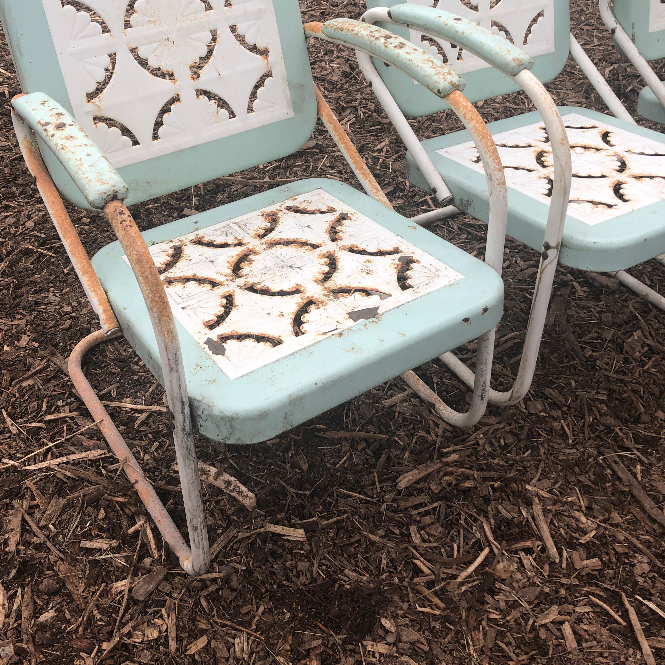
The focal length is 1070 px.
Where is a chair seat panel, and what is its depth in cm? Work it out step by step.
Pixel: (299, 303)
Endpoints: (119, 321), (499, 285)
Span in pixels = √((499 − 119)² + (321 − 285)²) = 382 px
Physical span ≈ 49.1 cm
Depth = focal length × physical span ÷ span in pixels = 1070 × 49.1 ÷ 382 = 137.5 cm
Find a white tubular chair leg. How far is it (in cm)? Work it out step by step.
Pixel: (169, 382)
Endpoints: (116, 200), (205, 568)
Span in pixels = √((205 − 116)² + (568 − 200)²) = 379 px
Physical span ≈ 42.9 cm
Depth = focal length × physical span ÷ span in pixels = 1070 × 42.9 ÷ 379 = 121.1 cm
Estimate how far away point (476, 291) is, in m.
1.385
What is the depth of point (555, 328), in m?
1.943
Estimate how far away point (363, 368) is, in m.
1.291
